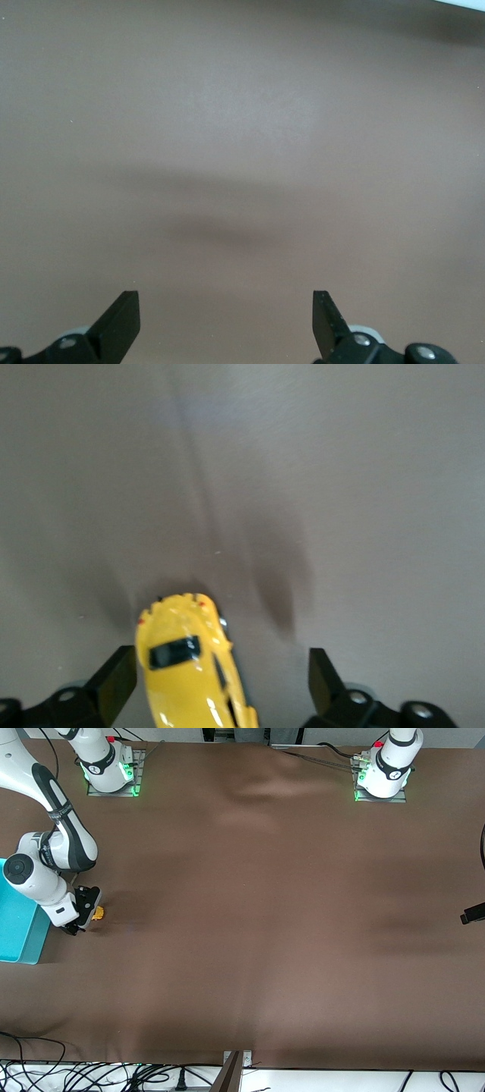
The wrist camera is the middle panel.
(1) Give me the side offset to the car @ column 190, row 664, measured from the fingertips. Use a full sentence.
Solution: To line the gripper up with the car @ column 190, row 664, it needs to move 14 mm to the left.
(2) How far does the car @ column 190, row 664 lie from the point of view of this shot? Use a full sentence.
Solution: The camera sees the car @ column 190, row 664 at a depth of 132 mm.
